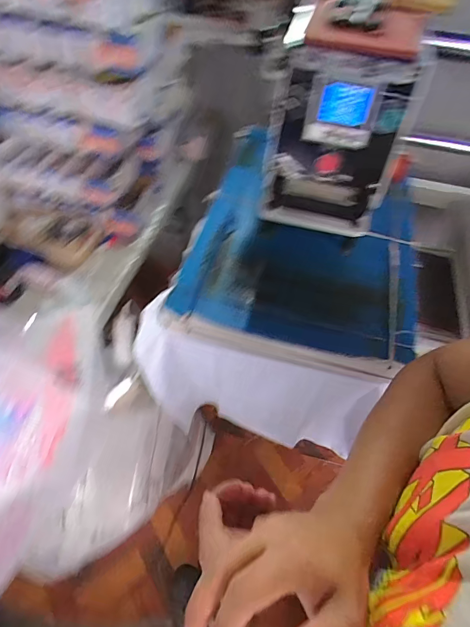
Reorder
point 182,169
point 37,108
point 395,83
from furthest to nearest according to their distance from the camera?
point 182,169 → point 37,108 → point 395,83

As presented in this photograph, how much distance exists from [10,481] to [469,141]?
122.5 cm

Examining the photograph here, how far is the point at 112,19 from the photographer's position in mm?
684

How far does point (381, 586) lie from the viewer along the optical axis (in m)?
0.264

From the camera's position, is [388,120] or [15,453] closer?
[388,120]

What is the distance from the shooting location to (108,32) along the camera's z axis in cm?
70.3

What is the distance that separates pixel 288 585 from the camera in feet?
0.749

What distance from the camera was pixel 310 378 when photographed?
2.298 feet

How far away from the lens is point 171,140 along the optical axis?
1.050 m

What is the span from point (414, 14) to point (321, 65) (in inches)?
7.83

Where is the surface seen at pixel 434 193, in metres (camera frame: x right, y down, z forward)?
(0.615, -0.371, 1.112)

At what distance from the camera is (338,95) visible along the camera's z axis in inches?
16.56

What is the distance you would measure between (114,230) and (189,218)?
63.8cm

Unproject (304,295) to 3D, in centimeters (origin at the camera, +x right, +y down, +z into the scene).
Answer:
(11.6, -3.0, 60.0)

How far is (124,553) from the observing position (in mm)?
1182

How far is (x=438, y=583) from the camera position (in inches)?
8.25

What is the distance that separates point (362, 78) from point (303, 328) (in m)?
0.334

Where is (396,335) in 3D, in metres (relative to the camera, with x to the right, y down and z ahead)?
(0.249, 0.034, 0.557)

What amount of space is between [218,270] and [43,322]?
417 mm

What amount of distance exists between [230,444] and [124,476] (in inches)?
19.15

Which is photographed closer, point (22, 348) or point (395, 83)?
point (395, 83)

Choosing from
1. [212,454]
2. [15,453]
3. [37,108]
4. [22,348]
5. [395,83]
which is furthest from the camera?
[212,454]

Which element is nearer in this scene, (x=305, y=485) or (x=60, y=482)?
(x=60, y=482)
